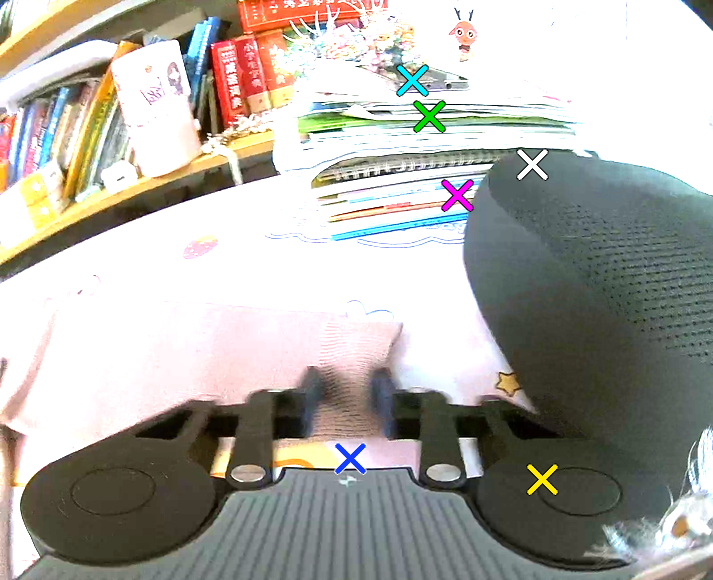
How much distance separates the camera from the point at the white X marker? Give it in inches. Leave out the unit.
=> 7.2
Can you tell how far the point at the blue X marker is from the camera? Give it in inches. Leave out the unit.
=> 5.6
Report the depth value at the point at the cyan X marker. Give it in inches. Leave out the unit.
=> 9.5
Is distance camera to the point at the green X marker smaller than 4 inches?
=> No
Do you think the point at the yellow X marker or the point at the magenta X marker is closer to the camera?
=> point at the yellow X marker
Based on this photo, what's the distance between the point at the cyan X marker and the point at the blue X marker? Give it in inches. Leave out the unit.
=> 11.3
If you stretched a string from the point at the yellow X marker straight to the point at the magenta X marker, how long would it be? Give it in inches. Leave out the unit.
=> 9.3
